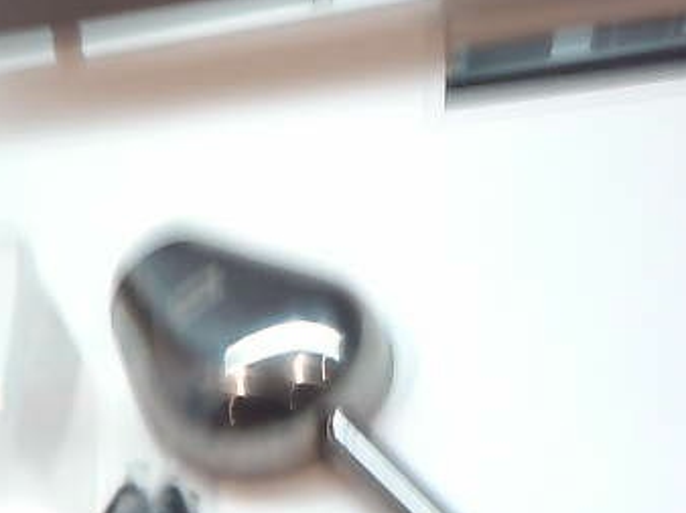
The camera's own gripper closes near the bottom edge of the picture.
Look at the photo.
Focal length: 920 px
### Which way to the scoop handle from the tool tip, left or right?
right

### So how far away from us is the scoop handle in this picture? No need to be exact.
approx. 36 centimetres

